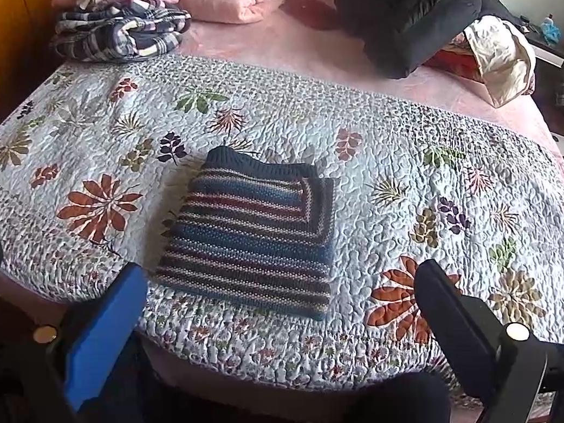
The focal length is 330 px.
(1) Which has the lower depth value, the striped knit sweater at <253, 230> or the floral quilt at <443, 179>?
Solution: It looks like the striped knit sweater is nearer.
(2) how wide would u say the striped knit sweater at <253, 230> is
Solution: Roughly 24.2 centimetres.
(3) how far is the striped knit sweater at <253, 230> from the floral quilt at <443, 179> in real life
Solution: I'd say 42.0 centimetres.
